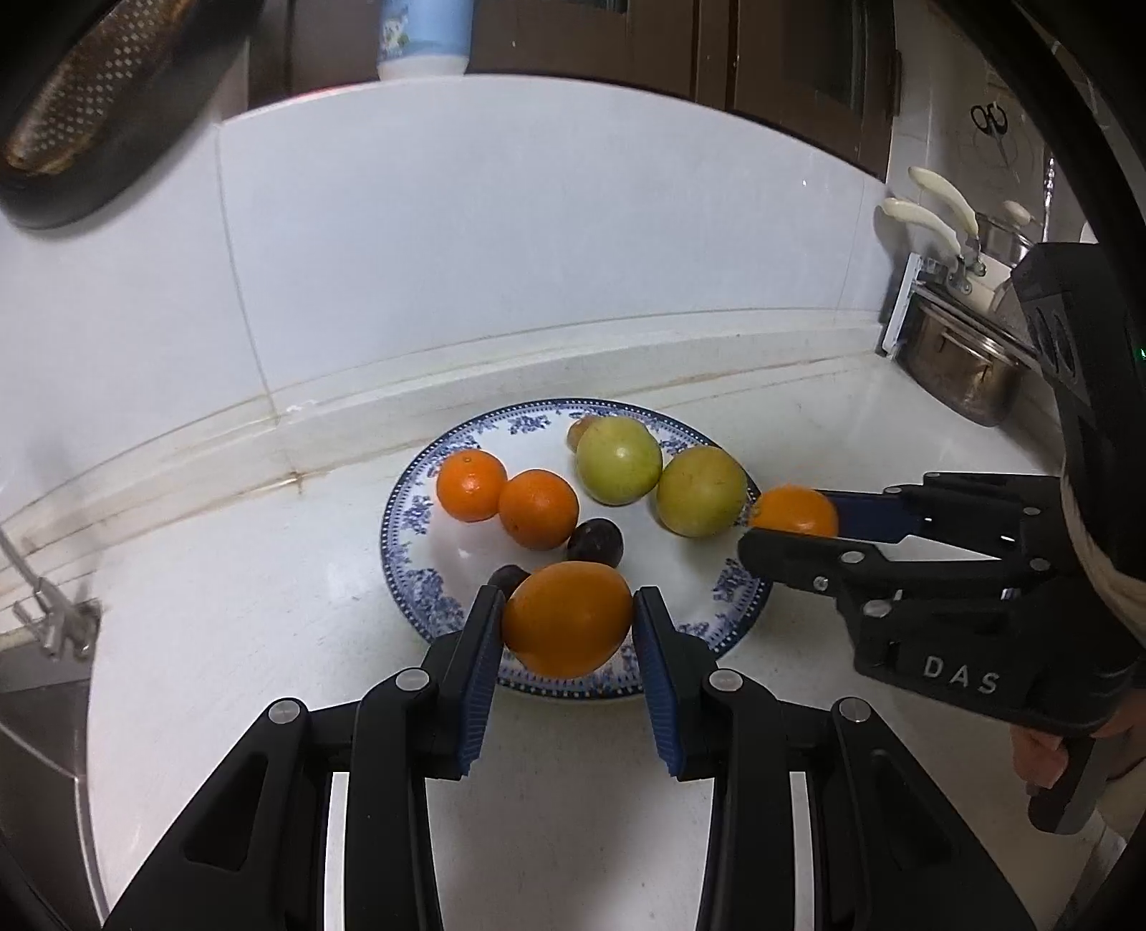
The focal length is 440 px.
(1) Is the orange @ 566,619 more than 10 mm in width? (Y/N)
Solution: Y.
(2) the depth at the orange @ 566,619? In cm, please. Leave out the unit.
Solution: 10.3
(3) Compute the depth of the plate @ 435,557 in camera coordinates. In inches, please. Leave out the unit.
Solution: 8.5
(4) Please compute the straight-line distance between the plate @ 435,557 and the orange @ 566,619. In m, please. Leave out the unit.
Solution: 0.132
